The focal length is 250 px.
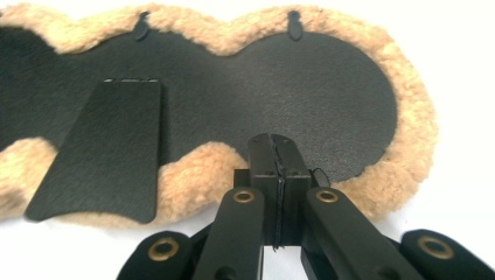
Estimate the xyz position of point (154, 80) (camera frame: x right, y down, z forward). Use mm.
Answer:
(-49, -31, 135)

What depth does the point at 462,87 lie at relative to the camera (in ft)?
0.530

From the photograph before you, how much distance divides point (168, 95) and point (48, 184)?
0.215ft

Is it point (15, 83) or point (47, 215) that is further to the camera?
point (15, 83)

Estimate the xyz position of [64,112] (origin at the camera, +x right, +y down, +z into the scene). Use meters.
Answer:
(-0.092, -0.014, 0.128)

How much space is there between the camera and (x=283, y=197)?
0.076 meters

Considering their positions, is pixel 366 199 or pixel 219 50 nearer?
pixel 366 199

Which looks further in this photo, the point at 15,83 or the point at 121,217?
the point at 15,83

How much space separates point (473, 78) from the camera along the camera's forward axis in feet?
0.541

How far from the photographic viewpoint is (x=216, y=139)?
121 mm

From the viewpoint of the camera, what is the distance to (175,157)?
0.117 metres

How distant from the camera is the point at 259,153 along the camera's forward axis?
88 millimetres

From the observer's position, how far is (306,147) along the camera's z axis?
108 mm

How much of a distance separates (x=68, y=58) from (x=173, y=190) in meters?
0.104

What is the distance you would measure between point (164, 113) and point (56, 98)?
5.9 centimetres

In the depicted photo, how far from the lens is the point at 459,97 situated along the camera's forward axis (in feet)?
0.521

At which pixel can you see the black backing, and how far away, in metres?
(326,87), 0.131 metres

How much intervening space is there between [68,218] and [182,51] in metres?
0.099
